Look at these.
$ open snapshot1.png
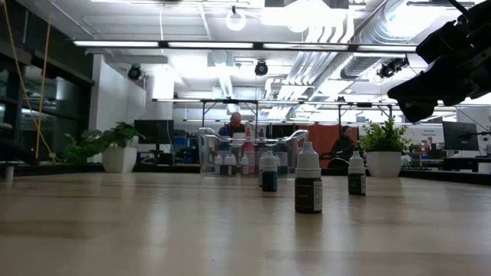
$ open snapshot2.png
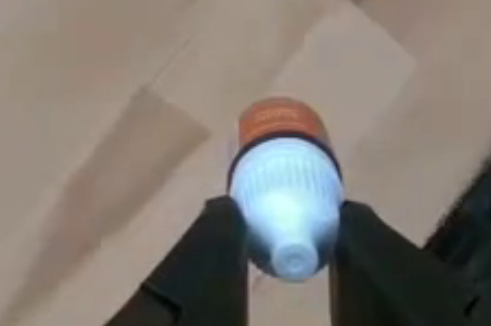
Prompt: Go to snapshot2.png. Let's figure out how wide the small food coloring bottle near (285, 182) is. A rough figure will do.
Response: The small food coloring bottle near (285, 182): about 2 centimeters.

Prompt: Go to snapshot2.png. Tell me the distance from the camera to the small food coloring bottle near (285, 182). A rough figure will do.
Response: Looks like 10 centimeters.

